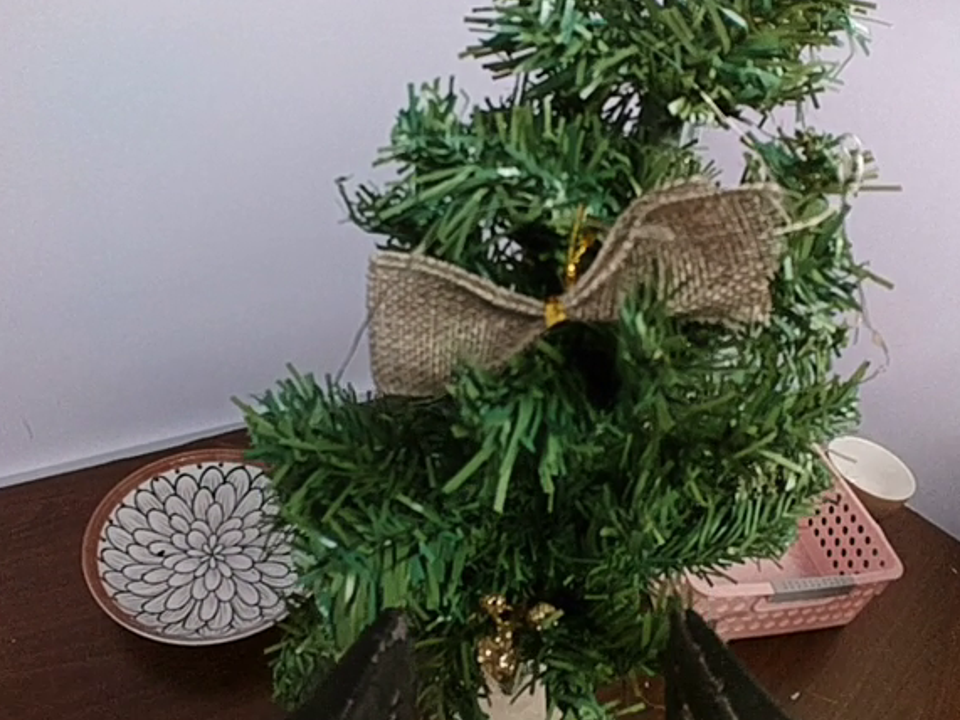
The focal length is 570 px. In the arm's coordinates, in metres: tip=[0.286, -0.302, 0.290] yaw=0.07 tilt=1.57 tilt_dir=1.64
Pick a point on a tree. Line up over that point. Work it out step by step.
Tree: at (632, 453)
Spot straight below the gripper: below the picture
Error right in the picture ≈ 0.020 m
Error up in the picture ≈ 0.048 m
Picture right, in the arm's axes = (cos(yaw), sin(yaw)) = (cos(0.07), sin(0.07)) = (0.998, 0.070)
Picture up, in the arm's axes = (-sin(yaw), cos(yaw)) = (-0.070, 0.998)
Move = error right * picture right + error up * picture up = 0.020 * (0.998, 0.070) + 0.048 * (-0.070, 0.998) = (0.017, 0.049) m
New position = tip + move = (0.286, -0.302) + (0.017, 0.049) = (0.303, -0.253) m
Length of the move = sqrt(0.017^2 + 0.049^2) = 0.052 m
Lined up before moving (within 0.02 m)? 0.052 >= 0.02, so no
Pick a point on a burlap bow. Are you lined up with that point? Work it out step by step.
Burlap bow: at (696, 239)
Spot straight below the gripper: below the picture
Error right in the picture ≈ 0.022 m
Error up in the picture ≈ 0.050 m
Picture right, in the arm's axes = (cos(yaw), sin(yaw)) = (cos(0.07), sin(0.07)) = (0.998, 0.070)
Picture up, in the arm's axes = (-sin(yaw), cos(yaw)) = (-0.070, 0.998)
Move = error right * picture right + error up * picture up = 0.022 * (0.998, 0.070) + 0.050 * (-0.070, 0.998) = (0.018, 0.051) m
New position = tip + move = (0.286, -0.302) + (0.018, 0.051) = (0.304, -0.251) m
Length of the move = sqrt(0.018^2 + 0.051^2) = 0.054 m
Lined up (within 0.02 m)? 0.054 >= 0.02, so no
